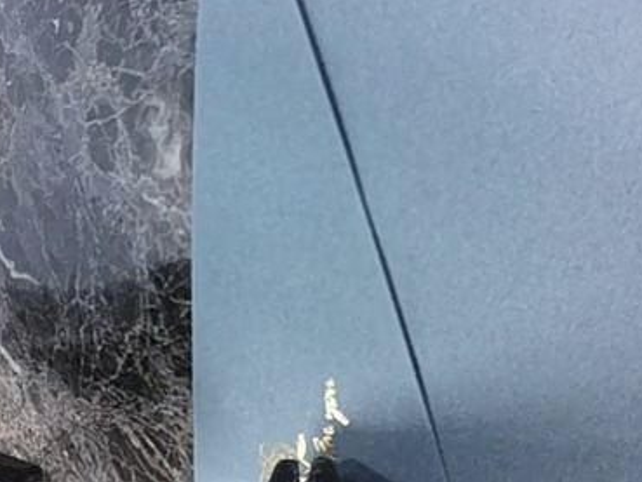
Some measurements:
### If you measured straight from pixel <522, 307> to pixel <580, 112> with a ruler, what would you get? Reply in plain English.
That's roughly 0.027 meters.

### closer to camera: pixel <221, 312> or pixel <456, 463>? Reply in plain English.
Closer: pixel <456, 463>

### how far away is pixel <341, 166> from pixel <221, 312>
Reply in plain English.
That's roughly 0.039 meters.

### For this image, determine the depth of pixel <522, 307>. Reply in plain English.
It's roughly 0.079 meters from the lens.

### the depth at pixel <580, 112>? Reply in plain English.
Somewhere near 0.073 meters.

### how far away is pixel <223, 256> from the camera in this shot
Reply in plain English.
Approximately 0.114 meters.

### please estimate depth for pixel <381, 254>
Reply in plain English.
0.093 meters or so.

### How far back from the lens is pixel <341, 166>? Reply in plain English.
Looks like 0.096 meters.

